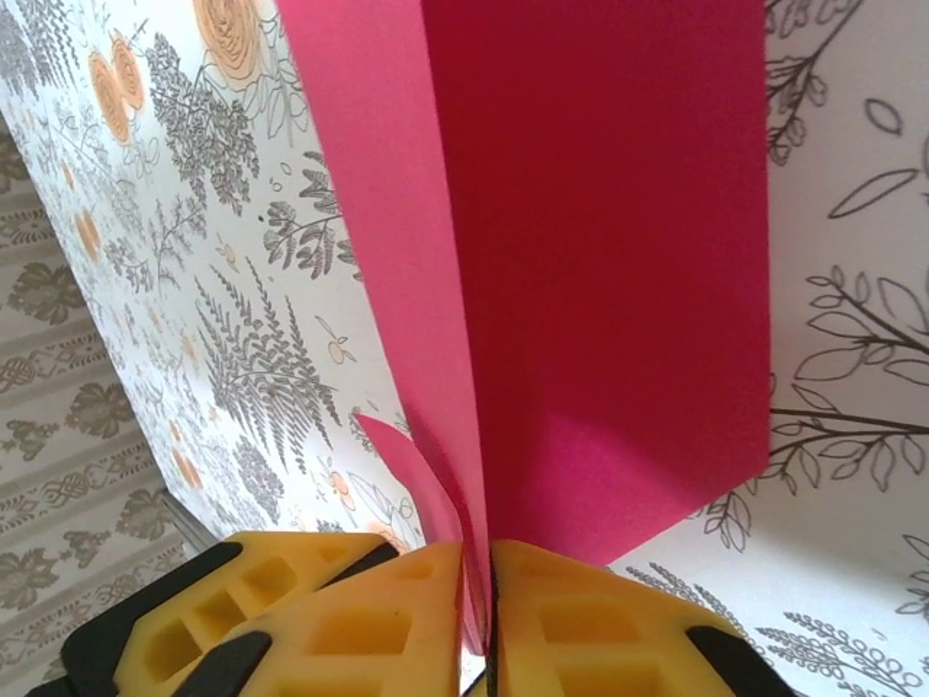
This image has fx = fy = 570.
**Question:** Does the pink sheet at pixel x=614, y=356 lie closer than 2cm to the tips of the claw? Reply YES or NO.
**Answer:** NO

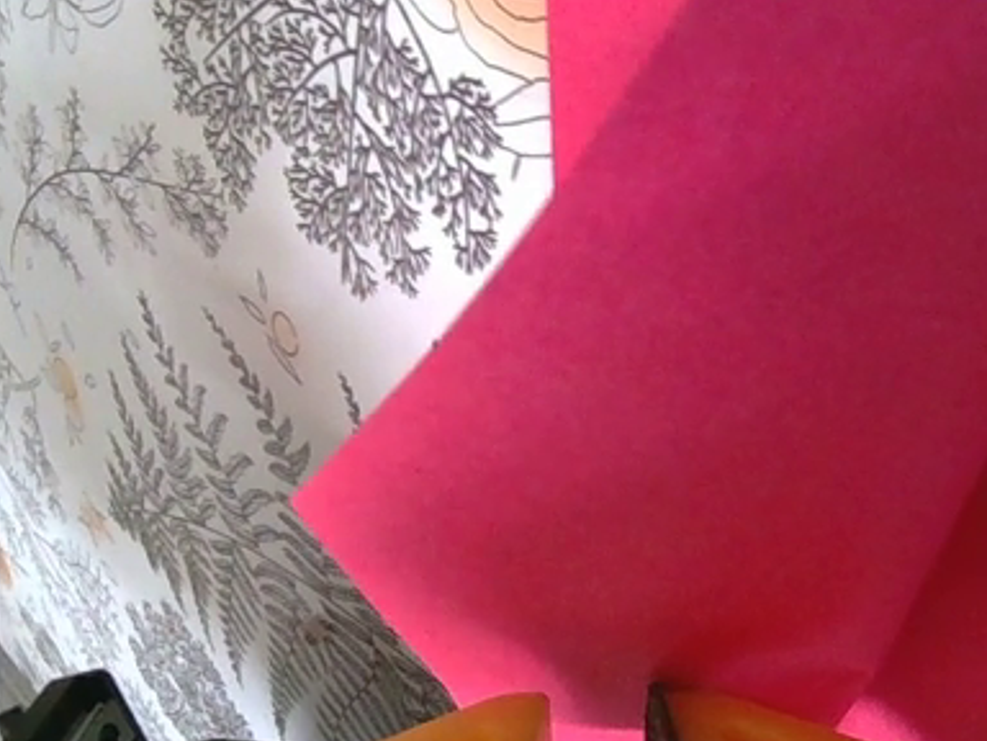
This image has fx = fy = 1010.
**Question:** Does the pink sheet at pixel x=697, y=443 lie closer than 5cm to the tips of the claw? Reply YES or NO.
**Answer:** YES

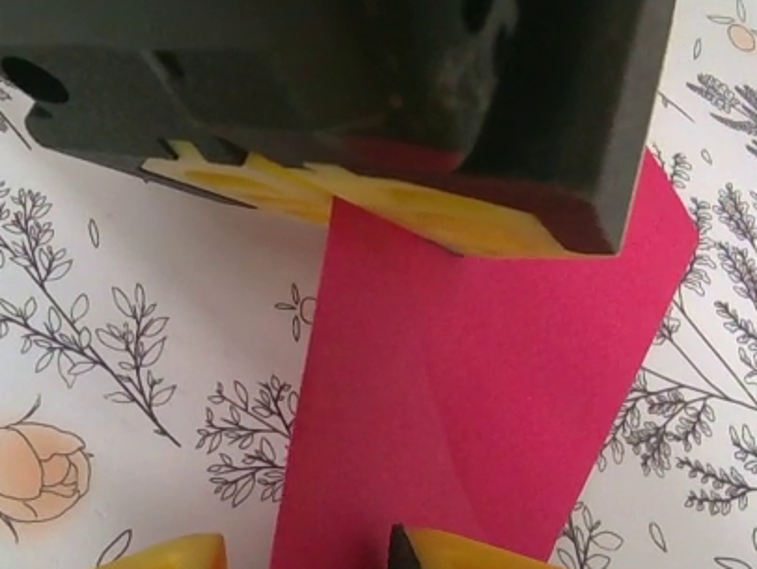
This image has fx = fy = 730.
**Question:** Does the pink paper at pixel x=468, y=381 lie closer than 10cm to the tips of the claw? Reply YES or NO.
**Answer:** YES

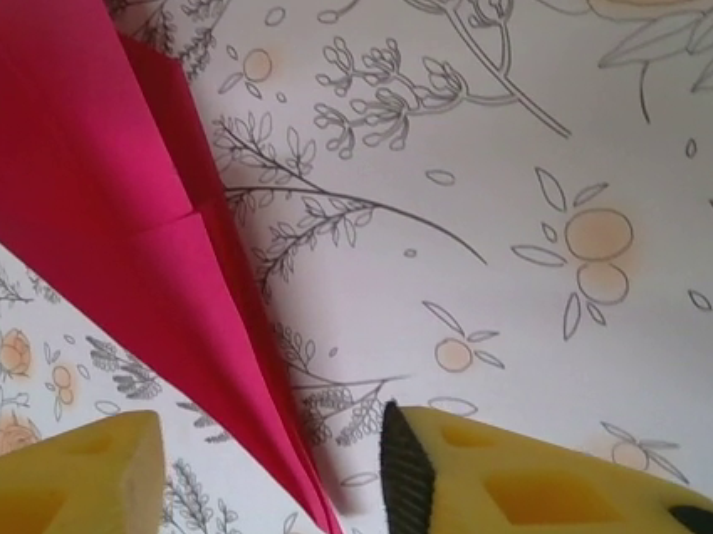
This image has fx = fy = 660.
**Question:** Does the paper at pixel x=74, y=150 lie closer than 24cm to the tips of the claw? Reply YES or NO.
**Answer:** YES

